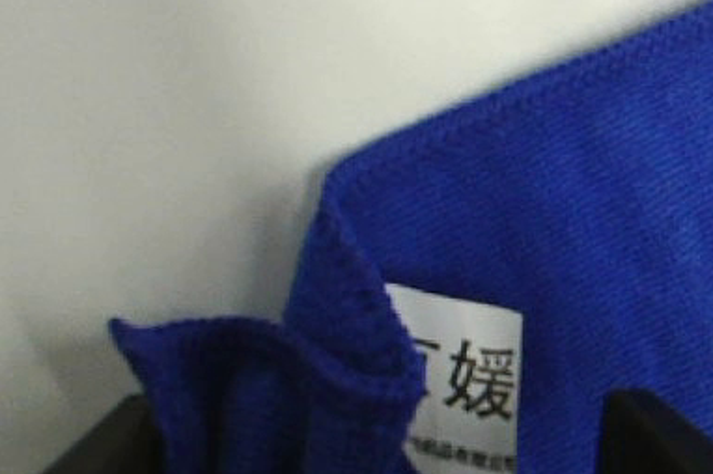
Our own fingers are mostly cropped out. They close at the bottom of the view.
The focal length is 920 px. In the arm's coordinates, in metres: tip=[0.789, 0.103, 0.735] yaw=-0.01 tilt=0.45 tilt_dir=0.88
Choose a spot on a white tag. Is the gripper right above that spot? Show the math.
White tag: pixel (465, 392)
Spot straight below the gripper: (376, 457)
Gap right in the image ≈ 0.013 m
Gap up in the image ≈ 0.008 m
Image right, in the arm's axes = (cos(yaw), sin(yaw)) = (cos(-0.01), sin(-0.01)) = (1.000, -0.010)
Image up, in the arm's axes = (-sin(yaw), cos(yaw)) = (0.010, 1.000)
Move = gap right × image right + gap up × image up = 0.013 × (1.000, -0.010) + 0.008 × (0.010, 1.000) = (0.013, 0.008) m
New position = tip + move = (0.789, 0.103) + (0.013, 0.008) = (0.802, 0.111) m
Length of the move = √(0.013² + 0.008²) = 0.015 m
Lined up (within 0.02 m)? 0.015 < 0.02, so yes
